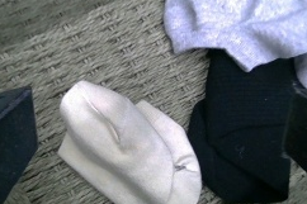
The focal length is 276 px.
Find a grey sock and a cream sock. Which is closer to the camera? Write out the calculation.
Grey sock: pixel (255, 16), depth ≈ 19.4 cm
Cream sock: pixel (127, 151), depth ≈ 15.7 cm
Depths: 15.7 < 19.4
Answer: cream sock
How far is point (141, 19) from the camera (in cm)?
21.1
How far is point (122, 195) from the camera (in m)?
0.178
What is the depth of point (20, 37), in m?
0.201
